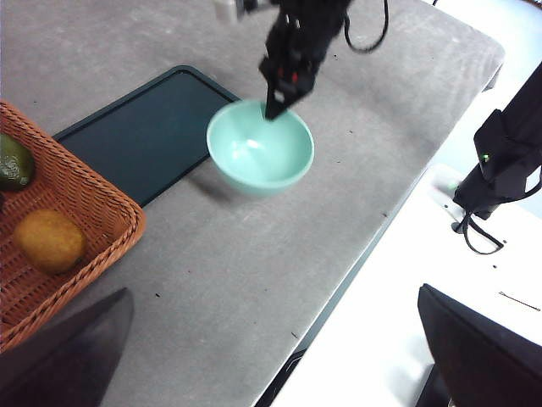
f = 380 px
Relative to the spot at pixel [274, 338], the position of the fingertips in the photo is higher.
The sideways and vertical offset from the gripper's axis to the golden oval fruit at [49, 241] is 22.7cm to the left and 9.8cm down.
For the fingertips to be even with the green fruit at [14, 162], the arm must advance 31.3cm.
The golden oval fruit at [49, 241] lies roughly 34.6cm from the fingertips.
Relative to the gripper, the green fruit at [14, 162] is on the left.
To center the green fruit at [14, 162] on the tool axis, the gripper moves 29.3cm to the left and 3.6cm down.
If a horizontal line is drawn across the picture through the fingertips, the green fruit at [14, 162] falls above it.
